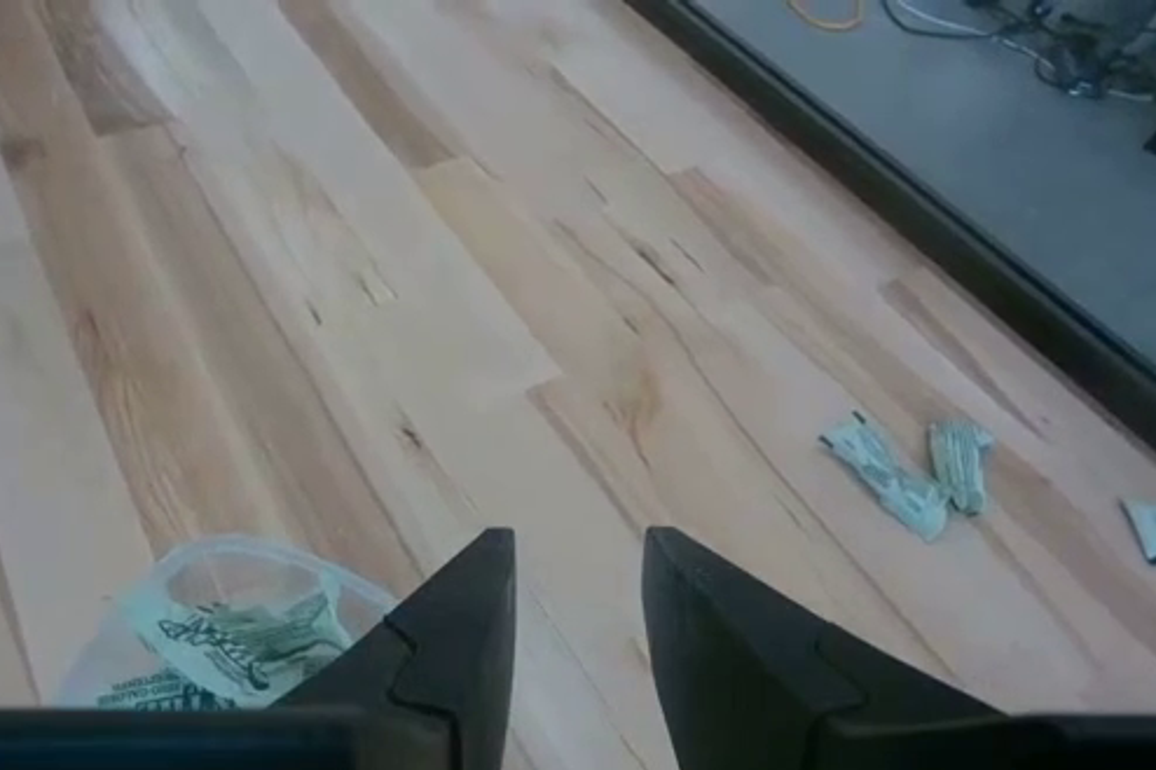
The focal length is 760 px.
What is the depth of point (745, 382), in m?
0.343
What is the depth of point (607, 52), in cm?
49.1
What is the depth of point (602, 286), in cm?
36.7
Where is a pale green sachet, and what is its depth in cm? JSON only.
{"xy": [913, 499], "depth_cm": 31.2}
